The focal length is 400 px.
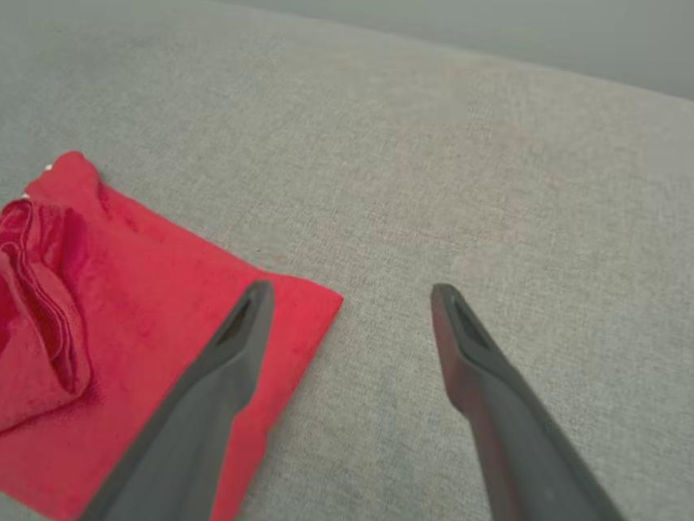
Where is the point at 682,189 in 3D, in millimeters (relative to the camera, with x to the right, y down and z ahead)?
(219, -47, 260)

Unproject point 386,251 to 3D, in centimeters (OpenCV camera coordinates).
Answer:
(2.3, -0.6, 24.1)

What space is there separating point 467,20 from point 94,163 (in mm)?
458

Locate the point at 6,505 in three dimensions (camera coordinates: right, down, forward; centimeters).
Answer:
(-18.4, 13.2, 20.2)

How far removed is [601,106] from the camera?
30.5 centimetres

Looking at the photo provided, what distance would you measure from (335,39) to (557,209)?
0.779 feet

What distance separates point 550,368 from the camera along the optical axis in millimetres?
208

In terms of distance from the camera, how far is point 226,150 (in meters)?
0.282

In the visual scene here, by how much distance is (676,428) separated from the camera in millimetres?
193

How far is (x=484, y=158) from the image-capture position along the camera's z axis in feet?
0.895

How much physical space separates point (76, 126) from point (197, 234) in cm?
15.6

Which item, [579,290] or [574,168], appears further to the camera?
[574,168]

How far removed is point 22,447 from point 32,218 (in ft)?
0.399

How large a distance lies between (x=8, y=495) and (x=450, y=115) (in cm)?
35.4

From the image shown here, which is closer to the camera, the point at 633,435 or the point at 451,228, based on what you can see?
the point at 633,435

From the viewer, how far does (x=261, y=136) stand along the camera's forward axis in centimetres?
28.7

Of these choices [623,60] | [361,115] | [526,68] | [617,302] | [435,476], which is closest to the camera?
[435,476]

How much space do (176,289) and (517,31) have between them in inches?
19.41

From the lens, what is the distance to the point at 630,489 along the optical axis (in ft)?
0.603

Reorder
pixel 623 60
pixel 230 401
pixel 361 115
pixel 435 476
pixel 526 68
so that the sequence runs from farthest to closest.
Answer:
pixel 623 60
pixel 526 68
pixel 361 115
pixel 435 476
pixel 230 401

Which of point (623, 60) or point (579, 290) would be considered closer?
point (579, 290)

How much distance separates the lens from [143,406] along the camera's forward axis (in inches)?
7.85

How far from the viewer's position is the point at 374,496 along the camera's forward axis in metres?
0.189
